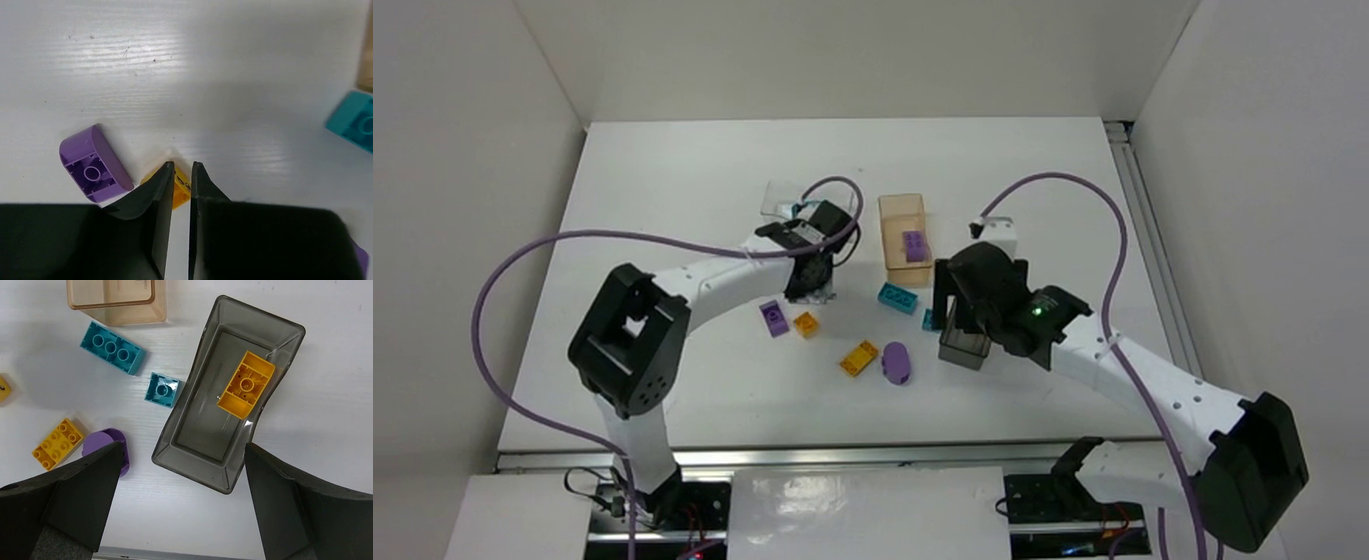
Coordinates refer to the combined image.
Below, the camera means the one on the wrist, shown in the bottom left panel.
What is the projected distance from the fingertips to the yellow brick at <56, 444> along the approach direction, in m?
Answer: About 0.066 metres.
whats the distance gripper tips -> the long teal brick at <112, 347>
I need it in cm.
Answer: About 16.5 centimetres.
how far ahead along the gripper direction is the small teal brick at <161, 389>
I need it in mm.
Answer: About 104 millimetres.
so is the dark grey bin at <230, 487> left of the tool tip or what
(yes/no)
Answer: No.
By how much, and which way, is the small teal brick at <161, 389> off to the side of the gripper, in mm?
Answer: Left: 27 millimetres.
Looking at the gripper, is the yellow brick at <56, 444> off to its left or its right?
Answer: Left.
